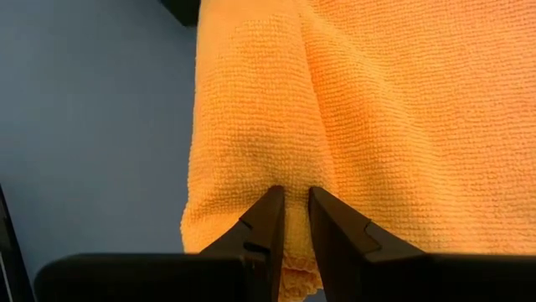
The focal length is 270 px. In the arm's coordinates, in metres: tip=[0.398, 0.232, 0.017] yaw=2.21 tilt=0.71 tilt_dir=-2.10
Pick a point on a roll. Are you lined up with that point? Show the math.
Roll: pixel (292, 181)
Spot straight below the gripper: (295, 199)
Gap right in the image ≈ 0.001 m
Gap up in the image ≈ 0.006 m
Image right, in the arm's axes = (cos(yaw), sin(yaw)) = (cos(2.21), sin(2.21)) = (-0.597, 0.803)
Image up, in the arm's axes = (-sin(yaw), cos(yaw)) = (-0.803, -0.597)
Move = gap right * image right + gap up * image up = 0.001 * (-0.597, 0.803) + 0.006 * (-0.803, -0.597) = (-0.005, -0.003) m
Target = tip + move = (0.398, 0.232) + (-0.005, -0.003) = (0.393, 0.229) m
Distance to move = sqrt((-0.005)^2 + (-0.003)^2) = 0.006 m
Lined up (within 0.02 m)? 0.006 < 0.02, so yes
